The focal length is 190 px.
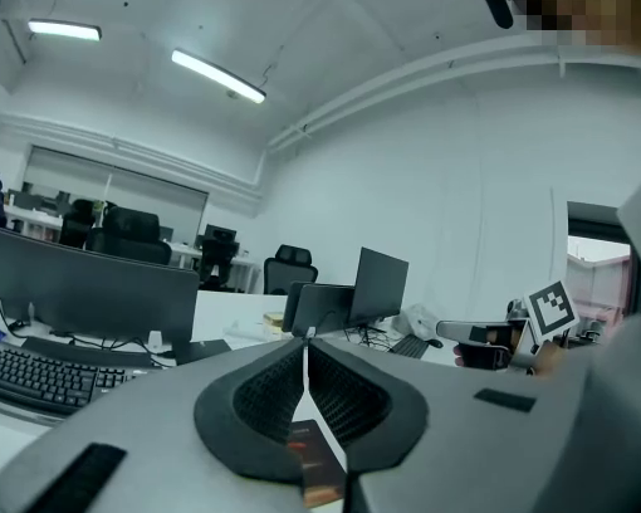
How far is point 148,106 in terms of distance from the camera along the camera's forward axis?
1770 mm

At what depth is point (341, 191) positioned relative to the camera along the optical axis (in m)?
2.125

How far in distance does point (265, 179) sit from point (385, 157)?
251.6cm

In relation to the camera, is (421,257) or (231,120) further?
(231,120)

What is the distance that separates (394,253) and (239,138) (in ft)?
10.818

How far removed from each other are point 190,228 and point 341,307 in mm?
3150

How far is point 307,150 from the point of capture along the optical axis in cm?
276.7

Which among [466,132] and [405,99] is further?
[405,99]

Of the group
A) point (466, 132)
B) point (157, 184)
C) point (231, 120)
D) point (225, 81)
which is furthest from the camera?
point (231, 120)

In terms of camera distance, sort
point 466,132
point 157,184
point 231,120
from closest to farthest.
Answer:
point 466,132 → point 157,184 → point 231,120

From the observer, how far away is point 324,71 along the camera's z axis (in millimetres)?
1769

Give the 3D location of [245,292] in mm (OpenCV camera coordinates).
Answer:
(-1346, 664, 3253)

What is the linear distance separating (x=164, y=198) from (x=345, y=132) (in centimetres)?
304.9

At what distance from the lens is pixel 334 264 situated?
79.83 inches

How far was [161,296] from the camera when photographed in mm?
434

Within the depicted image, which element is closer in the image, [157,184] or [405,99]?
[405,99]

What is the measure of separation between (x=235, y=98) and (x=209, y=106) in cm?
117.0

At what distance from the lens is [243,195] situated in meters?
3.241

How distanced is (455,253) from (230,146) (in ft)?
11.907

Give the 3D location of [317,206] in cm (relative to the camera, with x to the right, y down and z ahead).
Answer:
(-3.6, -63.7, 237.4)

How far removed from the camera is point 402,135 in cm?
161.7

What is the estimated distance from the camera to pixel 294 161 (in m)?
2.958

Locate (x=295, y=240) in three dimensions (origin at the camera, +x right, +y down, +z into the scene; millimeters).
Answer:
(-336, -216, 2575)
